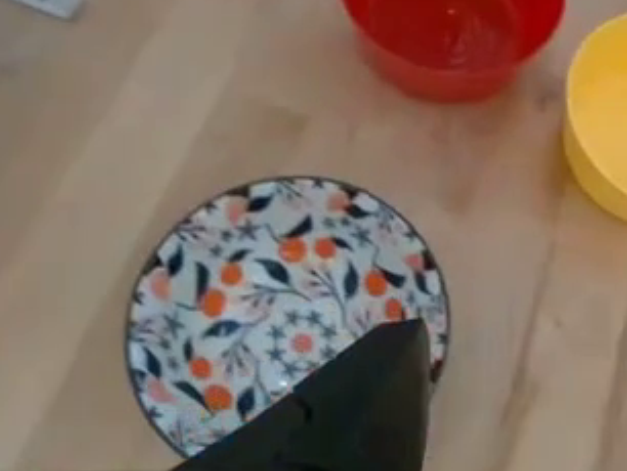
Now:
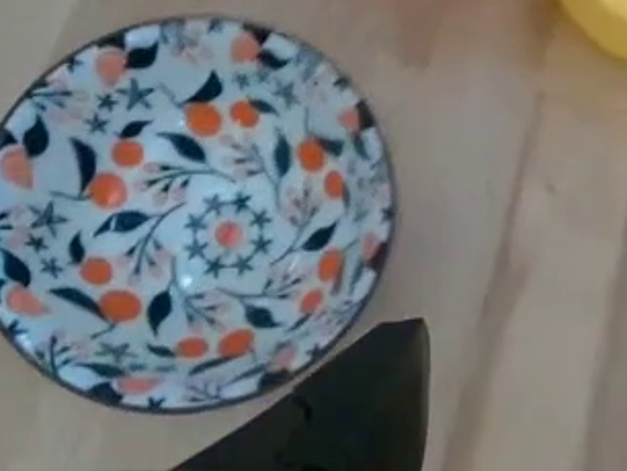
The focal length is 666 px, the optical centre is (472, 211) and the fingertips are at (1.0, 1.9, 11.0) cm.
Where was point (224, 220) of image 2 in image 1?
[299, 331]
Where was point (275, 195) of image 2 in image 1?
[342, 313]
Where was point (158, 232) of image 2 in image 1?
[247, 338]
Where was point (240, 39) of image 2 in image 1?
[335, 195]
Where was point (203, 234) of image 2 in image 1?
[282, 342]
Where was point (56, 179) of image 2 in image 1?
[181, 293]
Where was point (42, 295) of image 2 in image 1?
[168, 387]
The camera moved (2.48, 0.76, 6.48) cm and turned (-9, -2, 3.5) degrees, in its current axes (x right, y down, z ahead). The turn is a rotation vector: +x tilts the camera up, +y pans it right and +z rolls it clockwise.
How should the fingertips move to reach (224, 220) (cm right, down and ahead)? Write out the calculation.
Same point in image 1: (299, 331)
Lens distortion: small
Without the rotation = (299, 331) rotated by (9, 2, -3.5) degrees = (331, 234)
Parallax in x = 331 - 224 = 107 px
Pixels from centre = 331 - 472 = -141 px
Depth = (focal length * move right - pixels from centre * move ahead) / parallax = (666 * 2.48 - (-141) * 6.48) / 107 = (1651.68 - (-913.68)) / 107 = 2565.36 / 107 = 24.0 cm
Right of the camera = (x - centre x) * depth / focal length = (224 - 472) * 24.0 / 666 = -8.9 cm
Down from the camera = (y - centre y) * depth / focal length = (220 - 211) * 24.0 / 666 = 0.3 cm
From the fingertips = (right, down, depth) - fingertips = (-8.9, 0.3, 24.0) - (1.0, 1.9, 11.0) = (-9.9, -1.6, 13.0) cm
Between the fingers? no
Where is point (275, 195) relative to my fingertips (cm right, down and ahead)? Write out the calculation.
Same point in image 1: (342, 313)
Lens distortion: small
Without the rotation = (342, 313) rotated by (9, 2, -3.5) degrees = (371, 214)
Parallax in x = 371 - 275 = 96 px
Pixels from centre = 371 - 472 = -101 px
Depth = (focal length * move right - pixels from centre * move ahead) / parallax = (666 * 2.48 - (-101) * 6.48) / 96 = (1651.68 - (-654.48)) / 96 = 2306.16 / 96 = 24.0 cm
Right of the camera = (x - centre x) * depth / focal length = (275 - 472) * 24.0 / 666 = -7.1 cm
Down from the camera = (y - centre y) * depth / focal length = (195 - 211) * 24.0 / 666 = -0.6 cm
From the fingertips = (right, down, depth) - fingertips = (-7.1, -0.6, 24.0) - (1.0, 1.9, 11.0) = (-8.1, -2.5, 13.0) cm
Between the fingers? no
